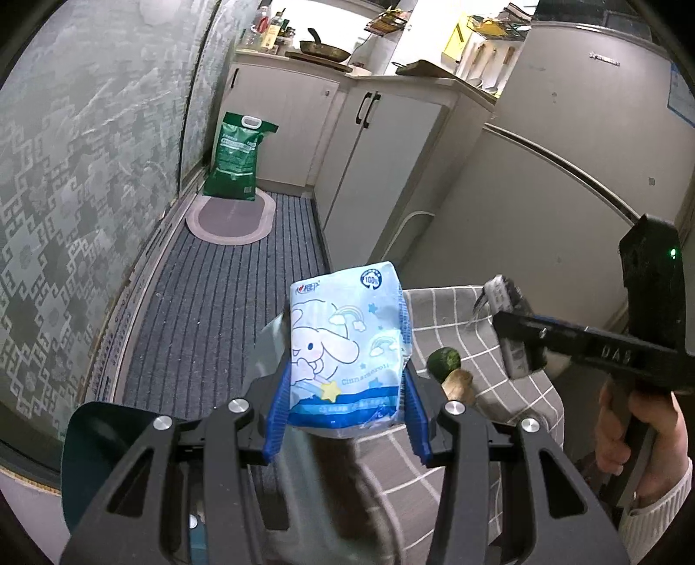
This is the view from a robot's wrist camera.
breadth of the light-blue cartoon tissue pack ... 5.1 cm
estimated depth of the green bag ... 109.8 cm
